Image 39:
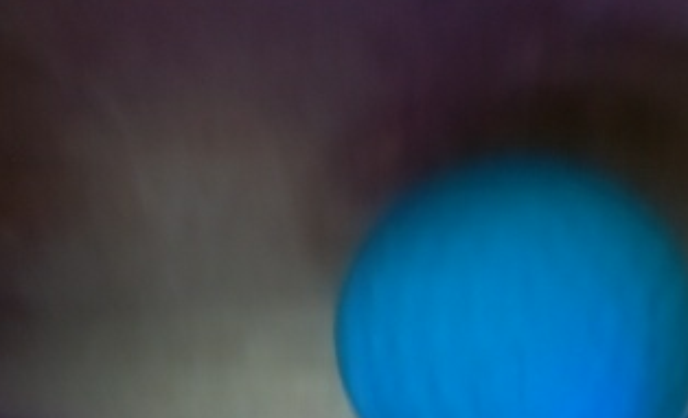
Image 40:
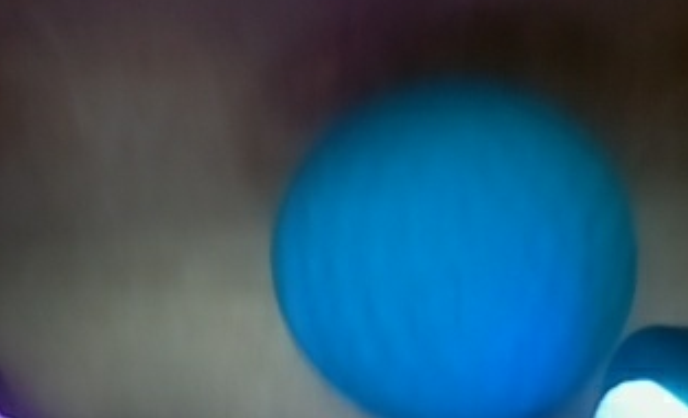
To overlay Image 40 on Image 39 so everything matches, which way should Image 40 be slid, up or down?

Down.

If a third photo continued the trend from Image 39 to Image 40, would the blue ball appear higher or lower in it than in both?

Higher.

